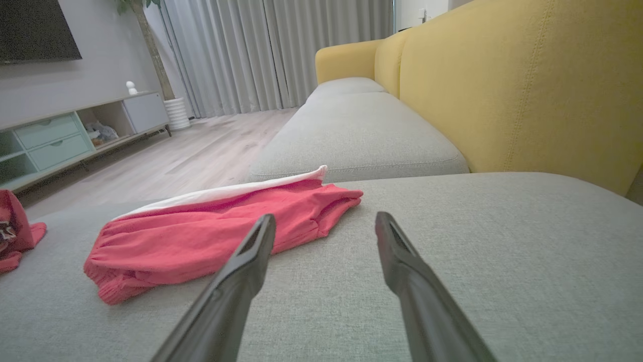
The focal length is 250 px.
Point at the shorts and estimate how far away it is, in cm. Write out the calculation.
Position in the image: (216, 236)
Edges: (84, 269), (342, 188)
Size in the image = √((342 - 84)² + (269 - 188)²) = 270 px
True size ≈ 28.6 cm
Distance = focal length · true size / size in the image = 250 · 28.6 / 270 = 26.5 cm
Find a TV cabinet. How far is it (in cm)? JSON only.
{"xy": [75, 131], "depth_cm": 179.6}
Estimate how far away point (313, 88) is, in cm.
341.6
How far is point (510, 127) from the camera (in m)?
0.48
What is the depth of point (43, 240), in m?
0.37
